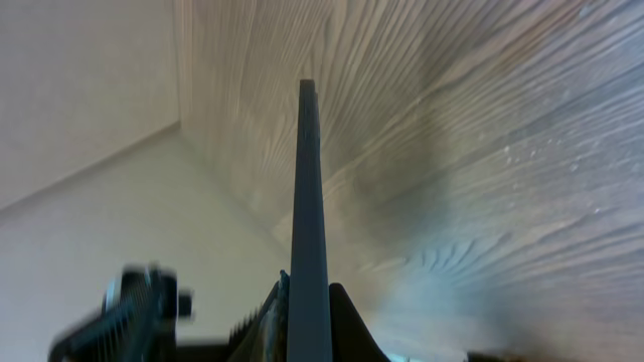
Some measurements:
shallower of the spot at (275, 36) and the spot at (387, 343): The spot at (275, 36)
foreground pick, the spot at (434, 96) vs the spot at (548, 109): The spot at (548, 109)
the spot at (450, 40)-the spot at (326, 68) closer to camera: The spot at (450, 40)
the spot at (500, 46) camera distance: 23.5 cm
